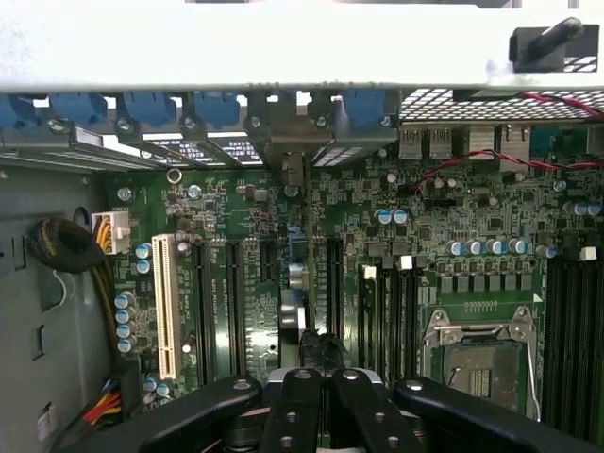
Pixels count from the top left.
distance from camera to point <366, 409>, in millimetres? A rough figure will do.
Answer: roughly 84 mm
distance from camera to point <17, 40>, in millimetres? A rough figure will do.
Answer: roughly 72 mm
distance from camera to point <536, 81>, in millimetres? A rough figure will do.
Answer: roughly 80 mm
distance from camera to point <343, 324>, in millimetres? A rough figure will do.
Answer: roughly 233 mm
